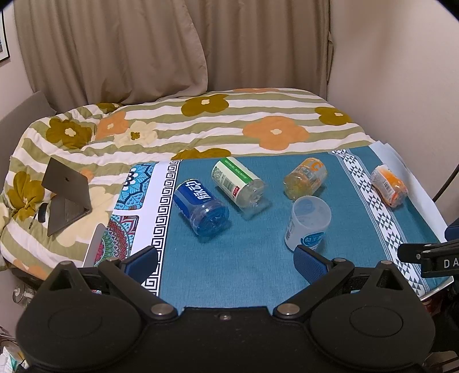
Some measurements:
<question>Viewed from the camera, which direction does the yellow cup at pixel 305,178 move if it trades places with the open laptop: right or left?
(A) left
(B) right</question>
<answer>(A)</answer>
<question>Coming at the orange cup at pixel 389,185 from the same side as the blue cup at pixel 201,208: is that the right or left in the camera image?
(A) right
(B) left</question>
<answer>(B)</answer>
<question>If you faced the camera, which of your ears, right or left, would be farther from the yellow cup at pixel 305,178?
(A) right
(B) left</question>
<answer>(A)</answer>
<question>If you're looking at the green-and-white cup at pixel 237,182 in the image and want to look at the orange cup at pixel 389,185 next, which way do you shift your gaze, right or left?
(A) left
(B) right</question>
<answer>(B)</answer>
<question>If someone denied that the open laptop is nearer the camera than the green-and-white cup at pixel 237,182, would they be wrong or right?
(A) right
(B) wrong</question>
<answer>(A)</answer>
<question>Interpolating halfway from the open laptop toward the blue cup at pixel 201,208, is the new point to the left or right of where you started?
(A) right
(B) left</question>
<answer>(A)</answer>
